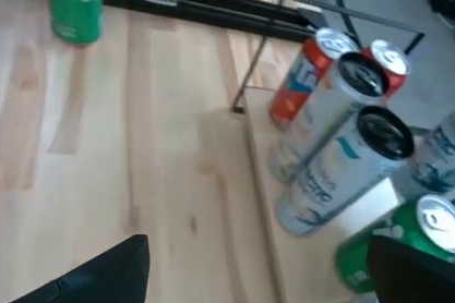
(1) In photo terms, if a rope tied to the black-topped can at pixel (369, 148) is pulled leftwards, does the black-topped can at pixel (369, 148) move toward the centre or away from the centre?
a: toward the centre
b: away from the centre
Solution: a
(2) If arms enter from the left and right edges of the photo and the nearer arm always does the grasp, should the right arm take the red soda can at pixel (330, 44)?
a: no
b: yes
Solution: b
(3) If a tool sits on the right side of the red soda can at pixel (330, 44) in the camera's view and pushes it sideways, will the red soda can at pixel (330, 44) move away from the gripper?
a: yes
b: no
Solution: b
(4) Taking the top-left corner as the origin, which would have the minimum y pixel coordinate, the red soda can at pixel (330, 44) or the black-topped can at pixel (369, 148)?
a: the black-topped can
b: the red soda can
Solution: b
